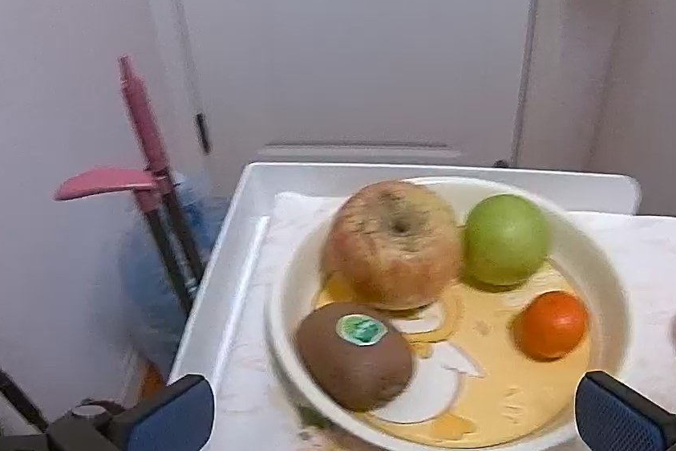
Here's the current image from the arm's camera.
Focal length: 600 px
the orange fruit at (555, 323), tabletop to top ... 1.3in.
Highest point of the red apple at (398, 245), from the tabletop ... 2.4in.
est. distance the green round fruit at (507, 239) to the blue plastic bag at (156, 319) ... 31.3in.
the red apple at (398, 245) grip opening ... 2.7in.
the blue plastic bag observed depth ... 37.7in.
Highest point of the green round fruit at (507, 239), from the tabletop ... 1.8in.
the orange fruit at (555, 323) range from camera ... 11.8in.
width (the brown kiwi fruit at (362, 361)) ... 2.3in.
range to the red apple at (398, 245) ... 11.8in.
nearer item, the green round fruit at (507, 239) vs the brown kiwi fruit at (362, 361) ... The brown kiwi fruit.
